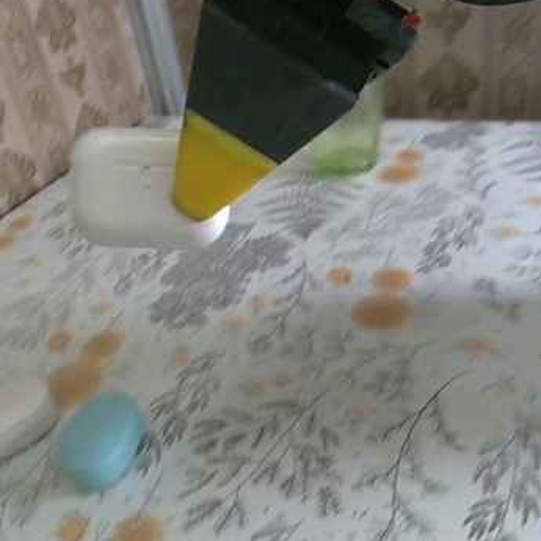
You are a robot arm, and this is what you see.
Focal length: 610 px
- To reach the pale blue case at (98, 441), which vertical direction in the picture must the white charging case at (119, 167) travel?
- Down.
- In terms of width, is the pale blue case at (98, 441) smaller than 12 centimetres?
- Yes.
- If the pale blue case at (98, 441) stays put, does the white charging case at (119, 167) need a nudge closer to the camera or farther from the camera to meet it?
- Farther.
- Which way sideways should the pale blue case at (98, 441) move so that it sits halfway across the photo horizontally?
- Right.
